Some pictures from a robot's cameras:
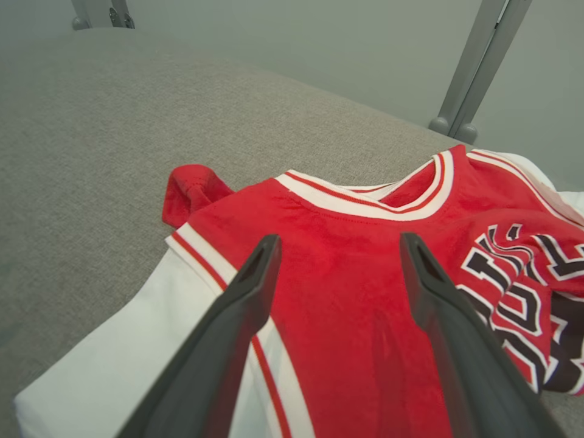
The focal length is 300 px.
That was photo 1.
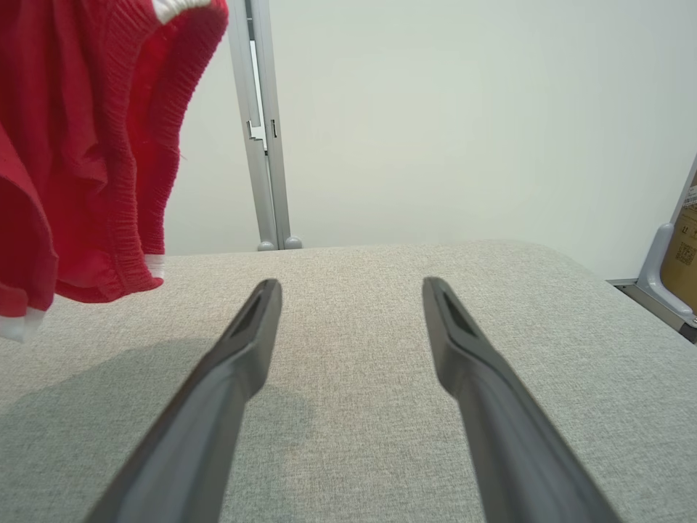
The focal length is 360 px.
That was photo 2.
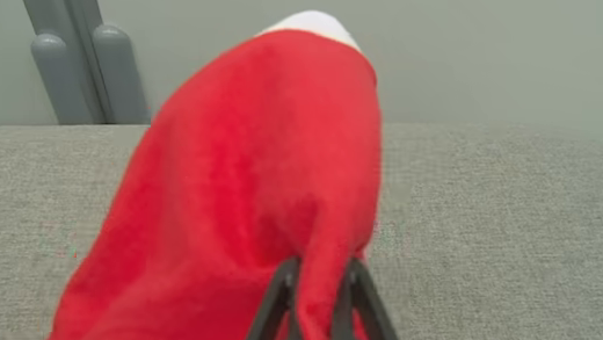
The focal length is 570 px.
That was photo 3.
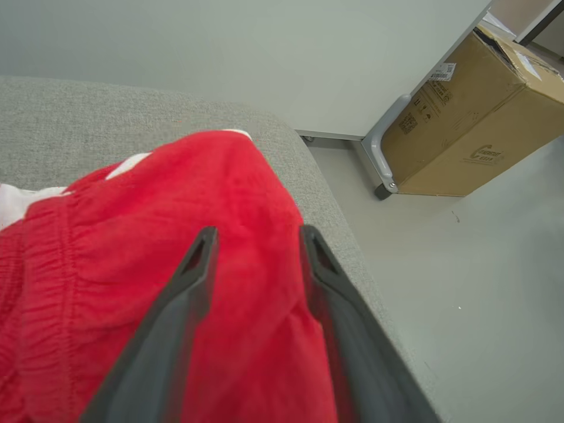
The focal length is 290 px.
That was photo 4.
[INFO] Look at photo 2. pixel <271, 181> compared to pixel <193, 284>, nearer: pixel <193, 284>
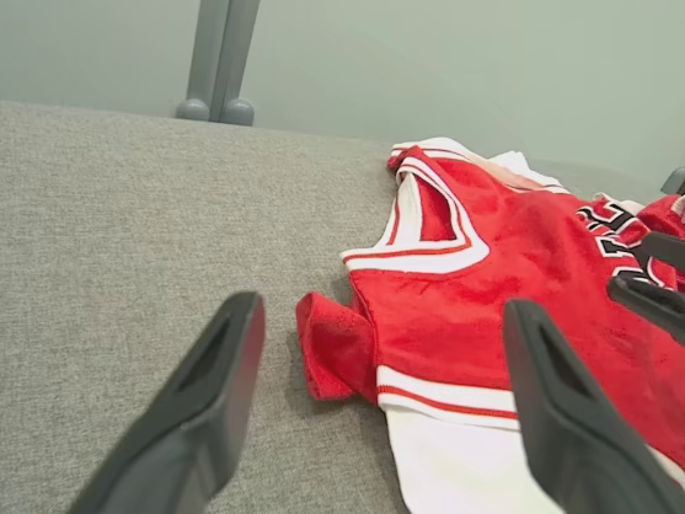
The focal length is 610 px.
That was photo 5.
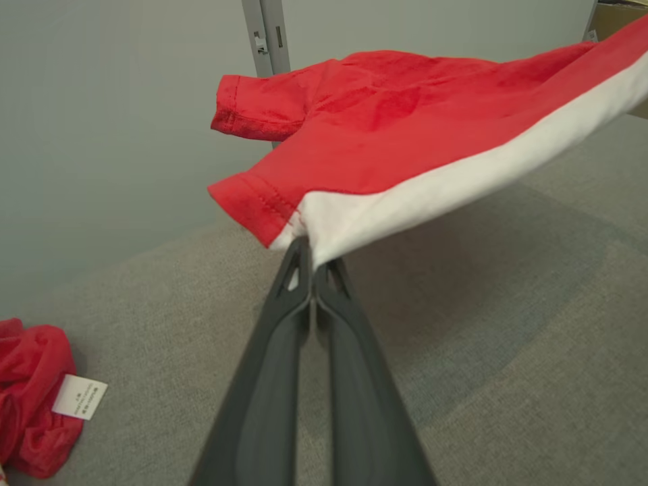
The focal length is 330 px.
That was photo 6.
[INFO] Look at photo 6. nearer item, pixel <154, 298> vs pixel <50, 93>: pixel <154, 298>
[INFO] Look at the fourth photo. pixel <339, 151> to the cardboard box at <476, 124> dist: 35.0 cm
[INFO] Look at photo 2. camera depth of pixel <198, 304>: 34.6 cm
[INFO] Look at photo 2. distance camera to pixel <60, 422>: 22.5 cm
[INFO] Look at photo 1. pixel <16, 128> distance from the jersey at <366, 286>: 31.7 cm
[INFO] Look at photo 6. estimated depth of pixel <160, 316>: 25.2 cm
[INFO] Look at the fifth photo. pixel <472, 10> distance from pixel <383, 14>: 12.4 cm
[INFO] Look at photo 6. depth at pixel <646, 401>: 19.2 cm
